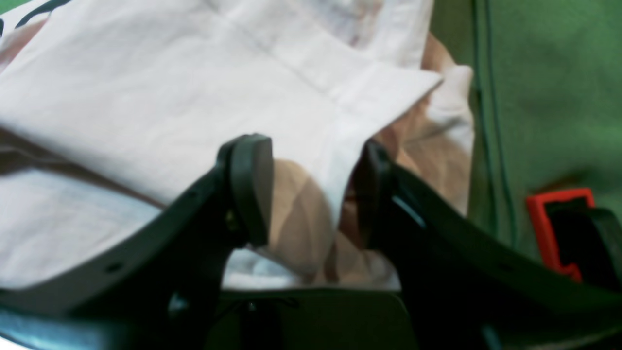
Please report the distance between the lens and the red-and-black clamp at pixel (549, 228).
122 mm
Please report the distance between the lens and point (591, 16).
147 mm
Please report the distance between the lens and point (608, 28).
145 mm
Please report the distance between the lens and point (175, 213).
72 mm
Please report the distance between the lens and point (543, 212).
124 mm
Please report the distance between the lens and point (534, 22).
148 mm
